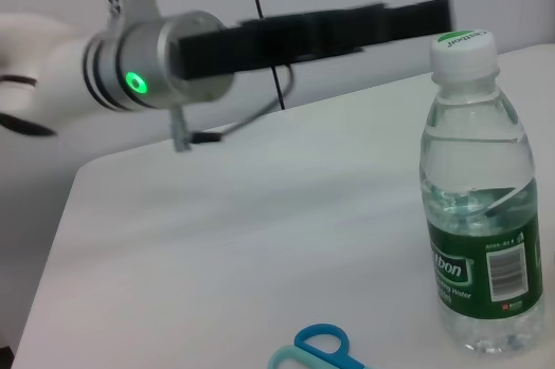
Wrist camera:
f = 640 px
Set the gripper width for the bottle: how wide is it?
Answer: About 57 millimetres.
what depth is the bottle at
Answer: About 319 millimetres.
